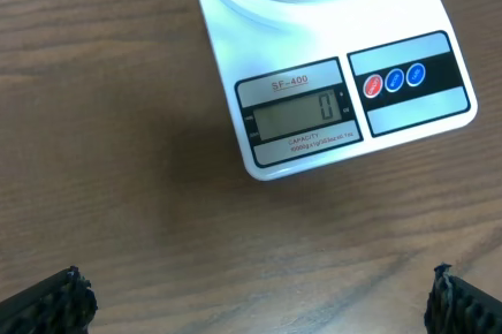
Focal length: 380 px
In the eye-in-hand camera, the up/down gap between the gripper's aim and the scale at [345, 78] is 1.9 centimeters up.
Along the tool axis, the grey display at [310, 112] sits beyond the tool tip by 14.8 centimeters.
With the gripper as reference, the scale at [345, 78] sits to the right.
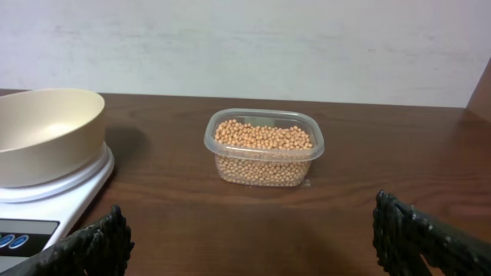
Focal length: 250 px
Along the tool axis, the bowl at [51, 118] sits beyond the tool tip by 27.0 centimeters.
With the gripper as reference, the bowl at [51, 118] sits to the left.
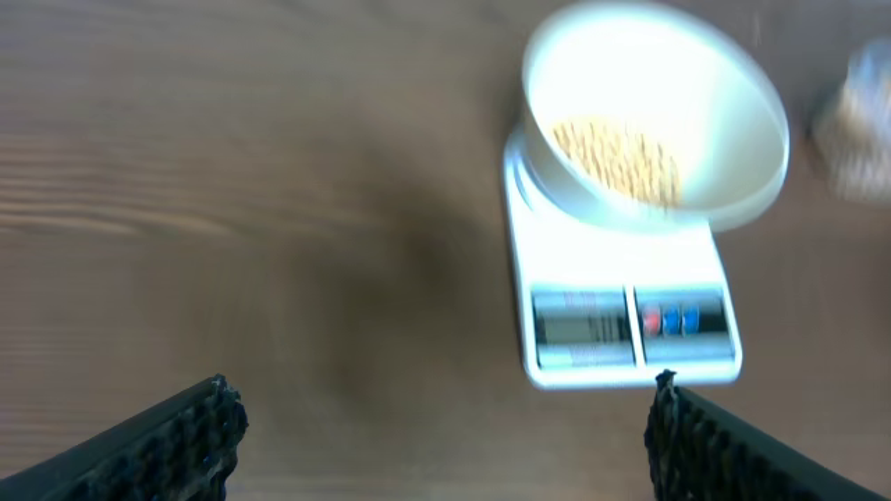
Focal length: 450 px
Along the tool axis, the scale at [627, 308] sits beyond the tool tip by 18.4 centimeters.
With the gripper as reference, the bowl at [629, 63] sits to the right.
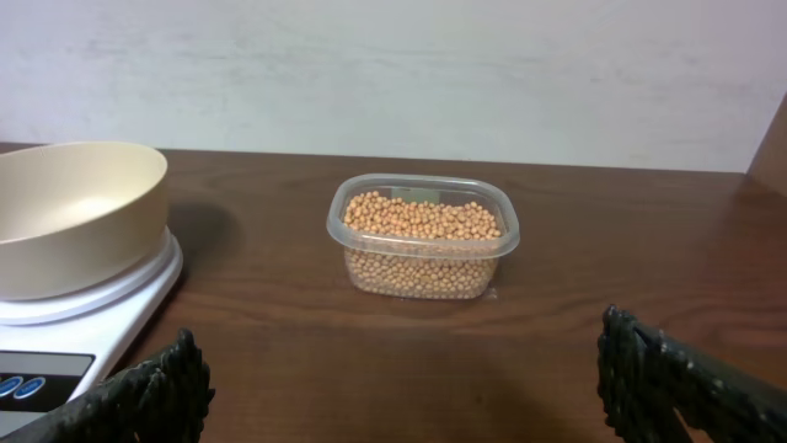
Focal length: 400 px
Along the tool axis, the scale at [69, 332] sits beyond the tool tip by 14.5 centimeters.
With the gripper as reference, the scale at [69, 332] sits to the left.
